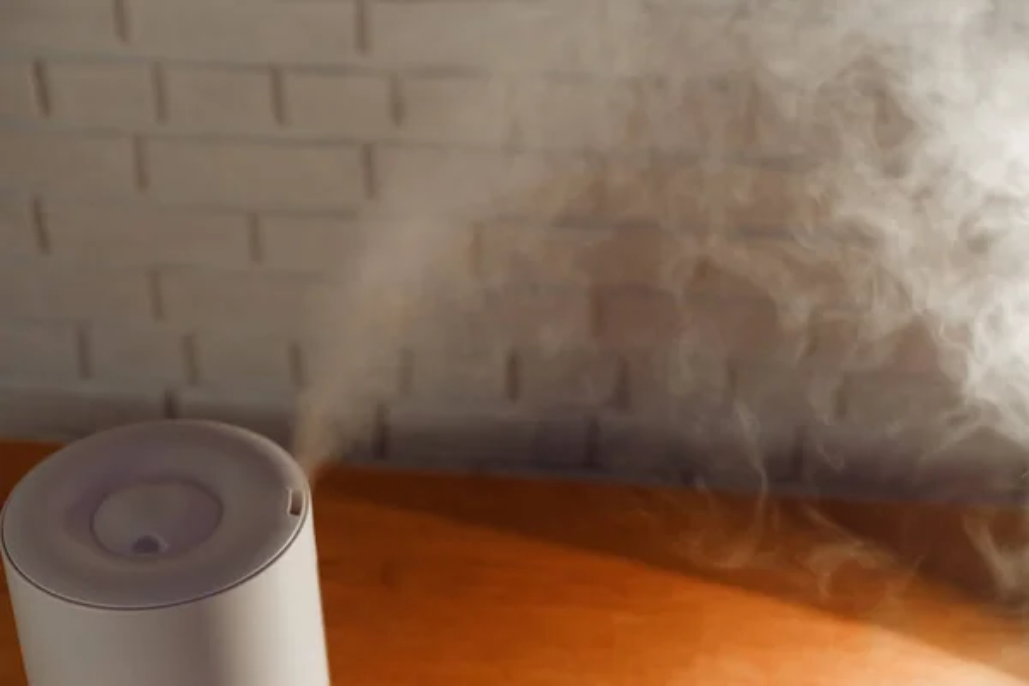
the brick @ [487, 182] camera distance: 191 cm
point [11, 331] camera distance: 204 cm
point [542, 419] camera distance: 204 cm
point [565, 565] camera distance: 191 cm
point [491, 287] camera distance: 196 cm
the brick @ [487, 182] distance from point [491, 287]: 11 cm
